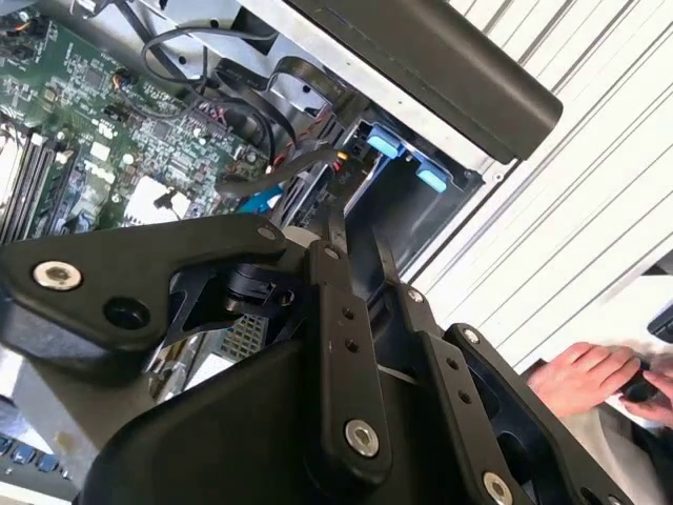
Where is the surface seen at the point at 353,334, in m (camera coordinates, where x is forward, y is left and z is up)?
(0.088, -0.004, -0.018)

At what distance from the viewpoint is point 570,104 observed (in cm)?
33.9

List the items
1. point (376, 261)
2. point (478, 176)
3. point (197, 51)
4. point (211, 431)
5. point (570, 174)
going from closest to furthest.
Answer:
1. point (211, 431)
2. point (376, 261)
3. point (478, 176)
4. point (197, 51)
5. point (570, 174)

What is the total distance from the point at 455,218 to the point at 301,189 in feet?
0.290

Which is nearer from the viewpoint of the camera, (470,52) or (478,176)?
(470,52)

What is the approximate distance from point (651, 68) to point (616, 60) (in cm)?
2.9

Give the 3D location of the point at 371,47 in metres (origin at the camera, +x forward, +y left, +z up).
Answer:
(0.174, -0.015, 0.085)

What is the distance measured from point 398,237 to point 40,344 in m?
0.226

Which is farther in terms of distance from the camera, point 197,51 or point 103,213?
point 103,213

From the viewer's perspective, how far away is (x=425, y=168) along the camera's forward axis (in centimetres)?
20.9

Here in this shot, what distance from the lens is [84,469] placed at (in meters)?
0.061

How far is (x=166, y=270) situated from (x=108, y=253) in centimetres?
1.1

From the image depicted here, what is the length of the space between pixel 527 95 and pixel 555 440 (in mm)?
154

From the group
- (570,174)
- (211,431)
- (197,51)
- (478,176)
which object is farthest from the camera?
(570,174)

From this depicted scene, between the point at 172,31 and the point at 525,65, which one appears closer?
the point at 172,31

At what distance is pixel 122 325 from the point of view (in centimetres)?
6.9

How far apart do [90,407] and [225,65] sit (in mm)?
181

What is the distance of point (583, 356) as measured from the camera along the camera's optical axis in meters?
0.601

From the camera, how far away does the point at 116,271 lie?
0.074 meters

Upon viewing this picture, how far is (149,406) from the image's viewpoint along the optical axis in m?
0.068

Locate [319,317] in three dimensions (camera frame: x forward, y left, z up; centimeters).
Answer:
(8.9, 0.3, -1.4)

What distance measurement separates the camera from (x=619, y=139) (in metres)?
0.351

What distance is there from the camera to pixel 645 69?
324 millimetres
